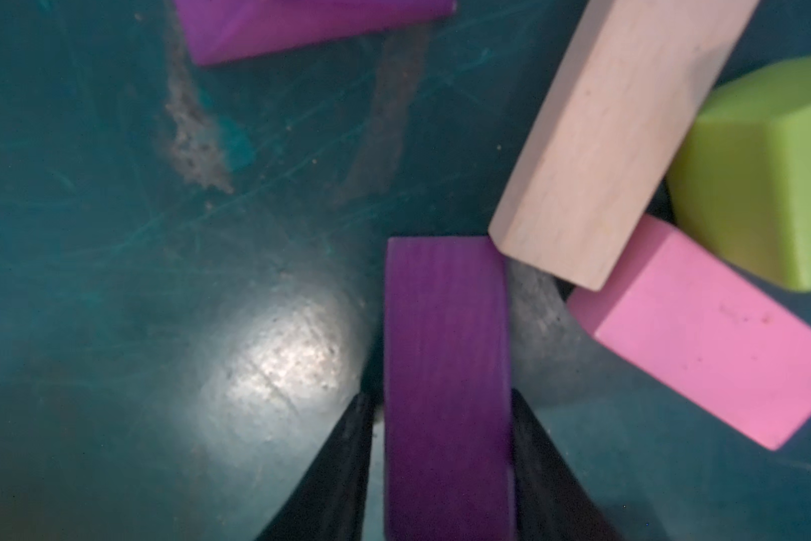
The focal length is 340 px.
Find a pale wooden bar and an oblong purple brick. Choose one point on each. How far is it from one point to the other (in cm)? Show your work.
Pale wooden bar: pixel (625, 96), depth ≈ 6.3 cm
Oblong purple brick: pixel (449, 335), depth ≈ 8.1 cm
Difference in the image plane ≈ 5.7 cm
Depth difference = 8.1 - 6.3 = 1.8 cm
Total distance = sqrt(difference in the image plane^2 + depth difference^2) = sqrt(5.7^2 + 1.8^2) = 6.0 cm
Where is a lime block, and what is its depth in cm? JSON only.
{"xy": [803, 174], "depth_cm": 5.3}
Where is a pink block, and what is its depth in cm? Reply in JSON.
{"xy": [703, 335], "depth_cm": 7.6}
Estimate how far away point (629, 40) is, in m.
0.06
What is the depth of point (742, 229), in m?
0.07
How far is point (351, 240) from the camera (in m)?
0.08
